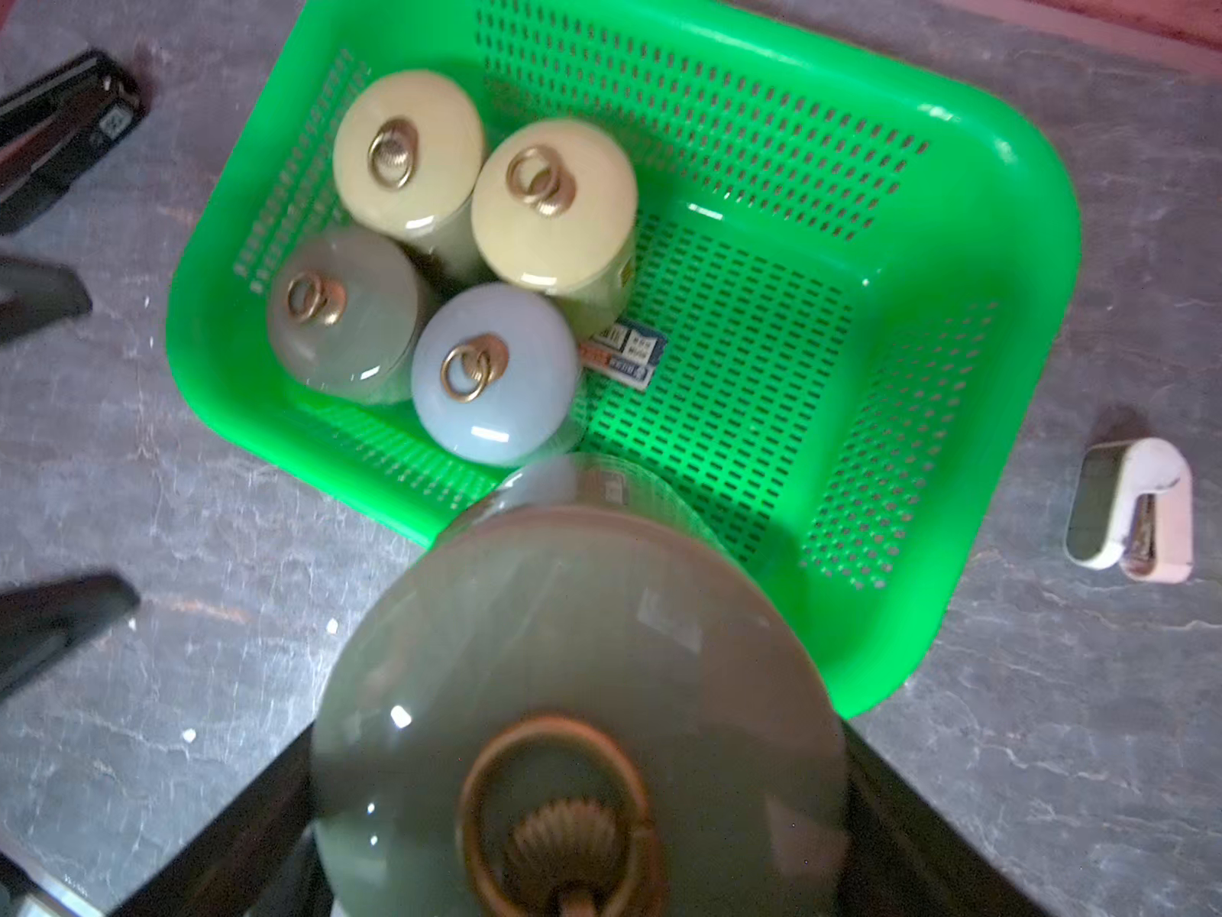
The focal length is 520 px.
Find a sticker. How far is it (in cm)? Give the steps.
Position in the image: (624, 354)
Opposite edges: (609, 378), (634, 322)
Apparent size = √((634 − 609)² + (378 − 322)²) = 61 px
Physical size ≈ 3.7 cm
Depth = focal length × physical size / apparent size = 520 × 3.7 / 61 = 31.5 cm
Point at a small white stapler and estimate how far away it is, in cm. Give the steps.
Position in the image: (1132, 511)
Opposite edges: (1128, 577), (1136, 439)
Apparent size = √((1136 − 1128)² + (577 − 439)²) = 138 px
Physical size ≈ 6.8 cm
Depth = focal length × physical size / apparent size = 520 × 6.8 / 138 = 25.6 cm
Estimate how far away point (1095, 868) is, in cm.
26.5
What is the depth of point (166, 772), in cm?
33.3
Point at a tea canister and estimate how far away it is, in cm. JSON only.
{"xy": [576, 699], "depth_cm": 6.8}
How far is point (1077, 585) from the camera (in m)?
0.280
